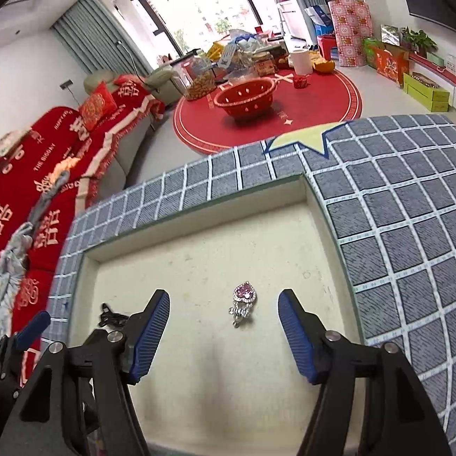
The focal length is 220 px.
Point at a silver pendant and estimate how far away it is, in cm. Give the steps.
Pixel: (245, 293)
Edge pixels: (234, 326), (249, 282)
Apparent size = sqrt((249 - 234)^2 + (326 - 282)^2) = 46 px
Real size ≈ 3.7 cm
Distance = focal length * real size / apparent size = 220 * 3.7 / 46 = 17.7 cm
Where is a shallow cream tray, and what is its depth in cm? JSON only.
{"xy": [221, 390], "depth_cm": 13.7}
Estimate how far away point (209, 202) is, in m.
0.197
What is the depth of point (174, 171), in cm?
31.3
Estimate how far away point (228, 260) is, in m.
0.194
